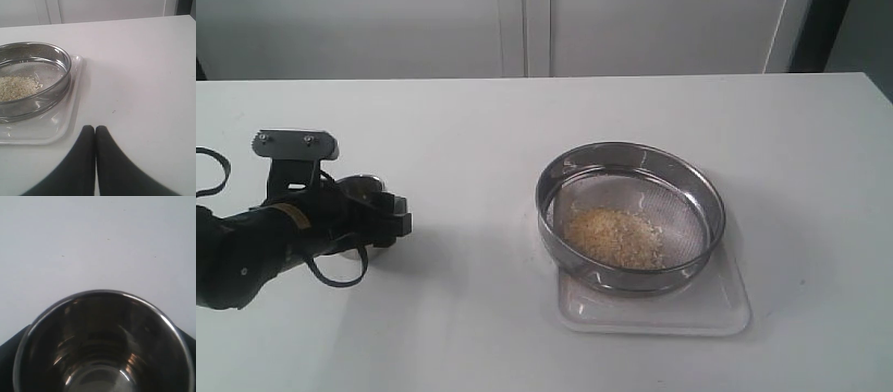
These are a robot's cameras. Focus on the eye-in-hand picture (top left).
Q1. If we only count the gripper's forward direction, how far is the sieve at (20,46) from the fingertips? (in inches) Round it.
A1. 14

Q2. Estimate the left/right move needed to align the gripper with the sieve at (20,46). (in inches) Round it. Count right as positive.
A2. -6

